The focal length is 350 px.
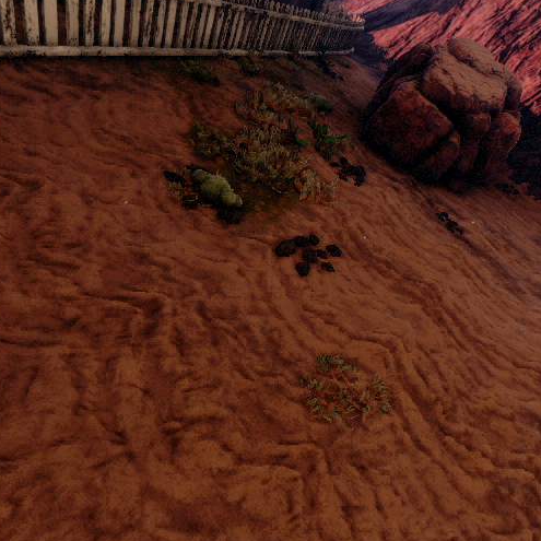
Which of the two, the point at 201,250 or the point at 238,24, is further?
the point at 238,24

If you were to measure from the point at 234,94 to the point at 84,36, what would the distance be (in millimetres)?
2128

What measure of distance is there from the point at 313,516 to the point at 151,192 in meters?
2.81

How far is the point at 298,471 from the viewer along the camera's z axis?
1894 millimetres

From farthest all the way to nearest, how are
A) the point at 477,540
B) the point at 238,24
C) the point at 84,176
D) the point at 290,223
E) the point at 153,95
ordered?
1. the point at 238,24
2. the point at 153,95
3. the point at 290,223
4. the point at 84,176
5. the point at 477,540

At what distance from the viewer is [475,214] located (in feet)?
21.3

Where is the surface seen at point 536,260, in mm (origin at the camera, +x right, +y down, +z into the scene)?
(4629, -154, 5982)

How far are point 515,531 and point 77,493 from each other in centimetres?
264

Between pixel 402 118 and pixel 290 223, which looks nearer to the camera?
pixel 290 223

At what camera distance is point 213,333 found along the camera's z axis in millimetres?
2376

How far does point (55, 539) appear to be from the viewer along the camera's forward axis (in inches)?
53.9

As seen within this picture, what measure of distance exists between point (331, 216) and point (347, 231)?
26 cm

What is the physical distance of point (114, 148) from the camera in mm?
3578

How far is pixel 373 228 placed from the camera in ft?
14.5

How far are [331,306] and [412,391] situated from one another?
0.95 metres

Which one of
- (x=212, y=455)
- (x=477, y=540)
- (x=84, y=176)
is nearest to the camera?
(x=212, y=455)

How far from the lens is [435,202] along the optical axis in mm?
6068

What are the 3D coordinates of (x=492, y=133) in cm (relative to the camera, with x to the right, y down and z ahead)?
(412, -250, 660)

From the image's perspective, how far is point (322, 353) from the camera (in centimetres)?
262

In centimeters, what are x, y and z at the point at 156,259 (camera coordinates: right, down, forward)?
(-84, -7, 265)

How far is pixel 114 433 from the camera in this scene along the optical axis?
1.73 meters

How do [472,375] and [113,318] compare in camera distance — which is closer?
[113,318]

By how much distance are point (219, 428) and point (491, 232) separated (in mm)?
6165
